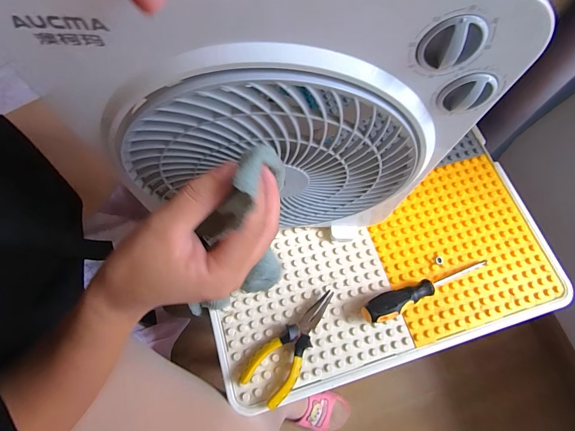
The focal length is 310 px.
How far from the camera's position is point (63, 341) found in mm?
203

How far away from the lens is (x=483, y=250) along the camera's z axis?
1.553 ft

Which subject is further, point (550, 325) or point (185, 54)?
point (550, 325)

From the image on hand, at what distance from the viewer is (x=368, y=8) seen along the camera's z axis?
0.159 metres

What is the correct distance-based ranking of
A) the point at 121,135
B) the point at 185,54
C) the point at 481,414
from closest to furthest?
the point at 185,54, the point at 121,135, the point at 481,414

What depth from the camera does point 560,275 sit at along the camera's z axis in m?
0.466

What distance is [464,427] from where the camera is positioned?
751mm

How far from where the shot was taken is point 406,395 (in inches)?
31.08

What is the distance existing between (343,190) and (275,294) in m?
0.193

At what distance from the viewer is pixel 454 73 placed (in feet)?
0.646

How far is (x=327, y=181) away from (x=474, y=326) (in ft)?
1.022

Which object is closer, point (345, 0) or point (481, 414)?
point (345, 0)

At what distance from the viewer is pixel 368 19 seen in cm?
16.5

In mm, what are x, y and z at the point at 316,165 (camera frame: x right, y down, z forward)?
(26, -45, 281)

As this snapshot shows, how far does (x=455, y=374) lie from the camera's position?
0.822m

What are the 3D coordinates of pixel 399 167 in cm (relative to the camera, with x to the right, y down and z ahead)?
(10.4, -4.5, 29.0)

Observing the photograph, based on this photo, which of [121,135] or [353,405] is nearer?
[121,135]

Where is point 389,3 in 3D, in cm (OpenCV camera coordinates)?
(5.1, -10.5, 15.6)

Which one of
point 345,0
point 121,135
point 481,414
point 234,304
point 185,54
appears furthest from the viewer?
point 481,414

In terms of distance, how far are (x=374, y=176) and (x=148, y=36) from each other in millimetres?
216

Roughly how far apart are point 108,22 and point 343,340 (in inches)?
16.21

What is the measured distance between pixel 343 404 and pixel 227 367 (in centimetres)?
47.6

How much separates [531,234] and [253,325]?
443 millimetres
